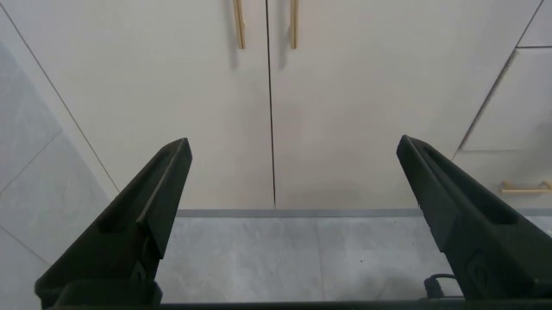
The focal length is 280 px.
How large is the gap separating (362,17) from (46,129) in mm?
645

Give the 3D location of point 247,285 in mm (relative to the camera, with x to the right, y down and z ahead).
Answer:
(-77, 345, 744)

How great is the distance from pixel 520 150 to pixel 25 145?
102.7 centimetres

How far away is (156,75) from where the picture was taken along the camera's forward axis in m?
0.50

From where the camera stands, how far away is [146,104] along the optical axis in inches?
21.42

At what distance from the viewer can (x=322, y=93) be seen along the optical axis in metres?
0.52

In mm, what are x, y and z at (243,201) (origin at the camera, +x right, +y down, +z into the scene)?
(-88, 118, 749)

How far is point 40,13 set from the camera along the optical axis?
0.43 m

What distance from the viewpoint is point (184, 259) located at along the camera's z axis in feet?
2.62

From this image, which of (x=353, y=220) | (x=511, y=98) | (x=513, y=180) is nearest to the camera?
(x=511, y=98)

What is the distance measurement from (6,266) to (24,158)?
20.3 cm

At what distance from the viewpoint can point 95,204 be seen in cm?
71.4

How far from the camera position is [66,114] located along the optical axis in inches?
22.30

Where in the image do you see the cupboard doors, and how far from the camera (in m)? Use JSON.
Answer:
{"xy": [346, 102], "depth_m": 0.531}

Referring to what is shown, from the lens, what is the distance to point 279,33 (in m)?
0.44

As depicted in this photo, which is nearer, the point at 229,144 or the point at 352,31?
the point at 352,31

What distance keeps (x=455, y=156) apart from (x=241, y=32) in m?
0.53
